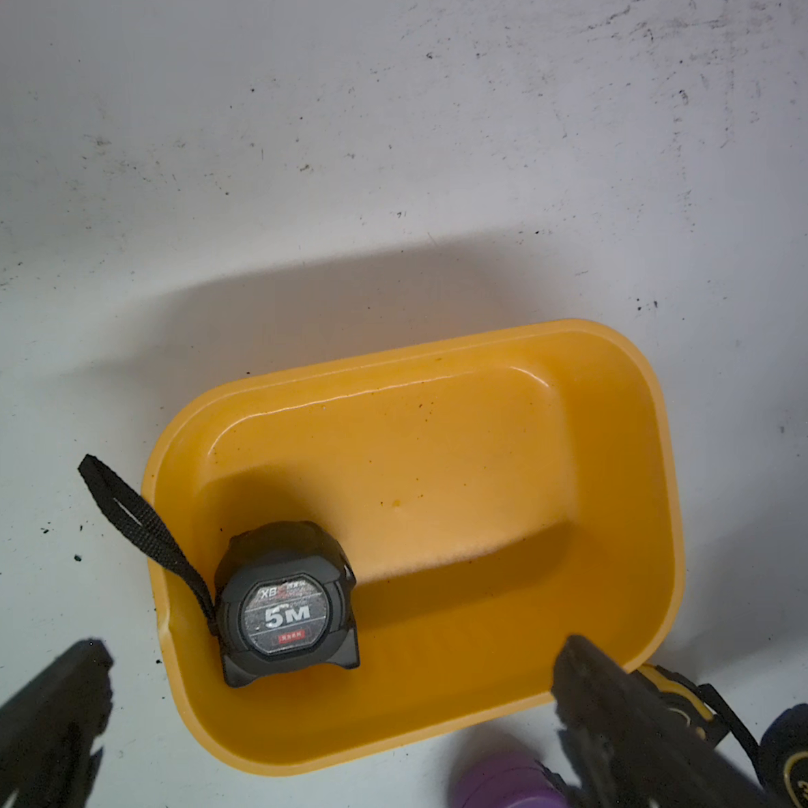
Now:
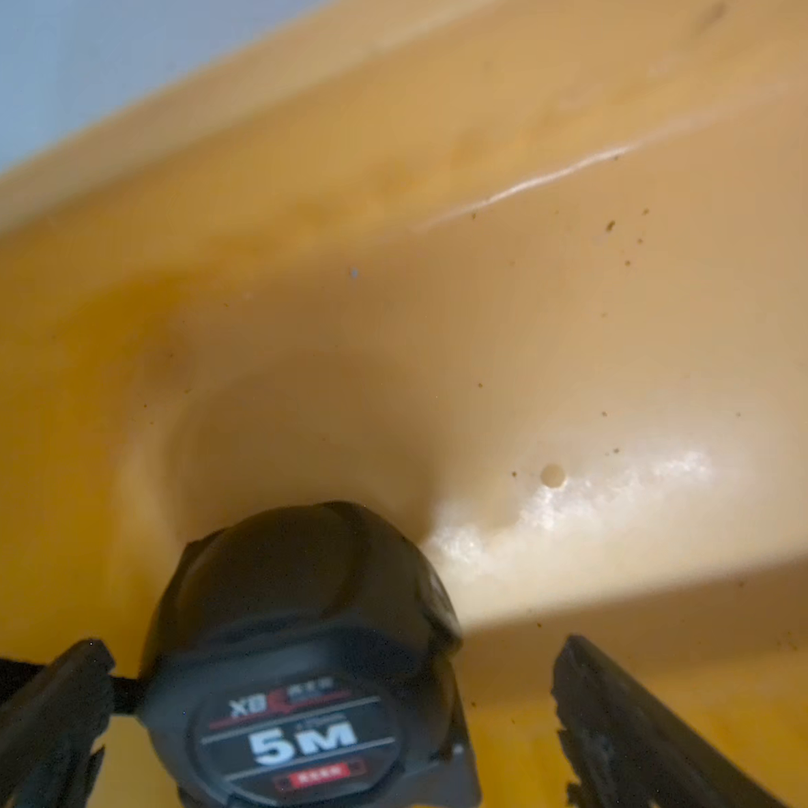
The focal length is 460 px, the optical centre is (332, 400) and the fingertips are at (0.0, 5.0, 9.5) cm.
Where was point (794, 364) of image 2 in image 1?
[482, 467]
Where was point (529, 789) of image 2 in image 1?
[380, 660]
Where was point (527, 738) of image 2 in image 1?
[380, 642]
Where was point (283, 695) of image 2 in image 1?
[284, 588]
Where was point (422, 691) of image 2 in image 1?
[342, 582]
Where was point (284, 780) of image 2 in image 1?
[275, 638]
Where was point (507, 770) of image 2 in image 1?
[370, 654]
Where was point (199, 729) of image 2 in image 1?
[246, 604]
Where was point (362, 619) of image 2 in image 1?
[321, 547]
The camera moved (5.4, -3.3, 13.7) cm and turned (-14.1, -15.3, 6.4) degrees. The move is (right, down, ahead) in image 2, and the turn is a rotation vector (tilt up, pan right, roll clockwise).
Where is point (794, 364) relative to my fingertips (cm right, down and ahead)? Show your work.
In image 1: (482, 467)
Lens distortion: small
Without the rotation = (482, 467) rotated by (14.1, 15.3, -6.4) degrees = (636, 327)
Disparity in x = 636 - 794 = -158 px
Pixels from centre = 636 - 332 = 304 px
Depth = (focal length * move right - pixels from centre * move ahead) / disparity = (460 * 5.4 - 304 * 13.7) / (-158) = (2484 - 4164.8) / (-158) = -1680.8 / (-158) = 10.6 cm
Right of the camera = (x - centre x) * depth / focal length = (794 - 332) * 10.6 / 460 = 10.6 cm
Down from the camera = (y - centre y) * depth / focal length = (364 - 400) * 10.6 / 460 = -0.8 cm
Offset = (right, down, depth) - fingertips = (10.6, -0.8, 10.6) - (0.0, 5.0, 9.5) = (10.6, -5.8, 1.1) cm
Between the fingers? no
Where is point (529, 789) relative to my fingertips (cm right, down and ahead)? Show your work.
In image 1: (380, 660)
Lens distortion: small
Without the rotation = (380, 660) rotated by (14.1, 15.3, -6.4) degrees = (522, 525)
Disparity in y = 525 - 789 = -264 px
Pixels from centre = 525 - 400 = 125 px
Depth = (focal length * move down - pixels from centre * move ahead) / disparity = (460 * (-3.3) - 125 * 13.7) / (-264) = (-1518 - 1712.5) / (-264) = -3230.5 / (-264) = 12.2 cm
Right of the camera: about 5.2 cm
Down from the camera: about 9.7 cm
Offset = (right, down, depth) - fingertips = (5.2, 9.7, 12.2) - (0.0, 5.0, 9.5) = (5.2, 4.7, 2.7) cm
Between the fingers? no
